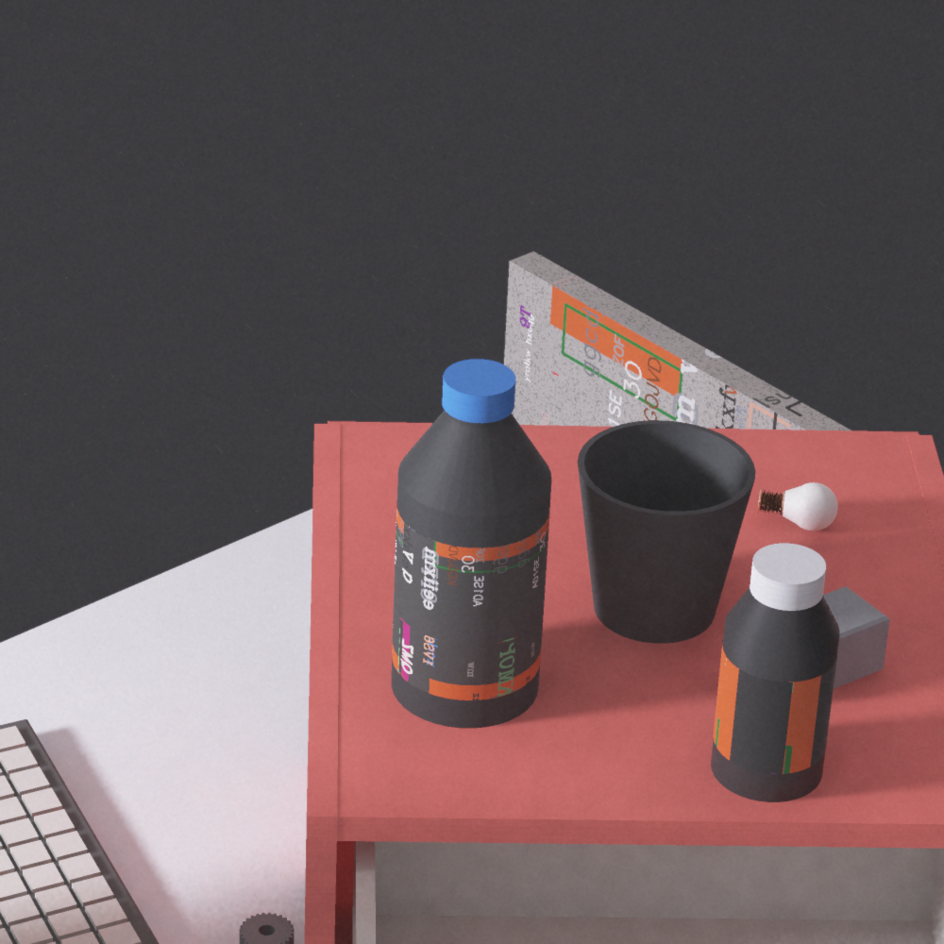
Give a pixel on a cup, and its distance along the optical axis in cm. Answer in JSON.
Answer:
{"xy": [655, 550], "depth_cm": 140.5}

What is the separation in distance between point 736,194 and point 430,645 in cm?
253.3

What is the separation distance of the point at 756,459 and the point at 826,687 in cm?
26.9

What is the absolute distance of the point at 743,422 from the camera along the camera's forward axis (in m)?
1.84

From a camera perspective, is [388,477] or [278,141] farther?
[278,141]

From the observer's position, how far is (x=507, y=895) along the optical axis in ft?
4.65

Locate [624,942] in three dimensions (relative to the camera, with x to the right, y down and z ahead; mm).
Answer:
(67, 207, 1413)

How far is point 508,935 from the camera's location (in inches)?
55.67

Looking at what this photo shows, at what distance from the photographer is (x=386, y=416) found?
3377 mm

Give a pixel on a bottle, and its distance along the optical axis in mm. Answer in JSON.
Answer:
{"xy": [470, 558], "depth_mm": 1335}

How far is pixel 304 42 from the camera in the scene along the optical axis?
13.635 feet

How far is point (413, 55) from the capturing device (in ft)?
13.57

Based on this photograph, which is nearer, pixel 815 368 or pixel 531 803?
pixel 531 803

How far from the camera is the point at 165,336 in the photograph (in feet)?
11.48

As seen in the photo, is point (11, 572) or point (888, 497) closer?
point (888, 497)

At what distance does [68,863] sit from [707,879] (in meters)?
0.35

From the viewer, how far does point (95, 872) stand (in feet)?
5.21

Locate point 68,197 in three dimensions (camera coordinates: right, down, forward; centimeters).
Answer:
(-47.3, -32.1, 376.6)

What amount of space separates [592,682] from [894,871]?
6.21 inches
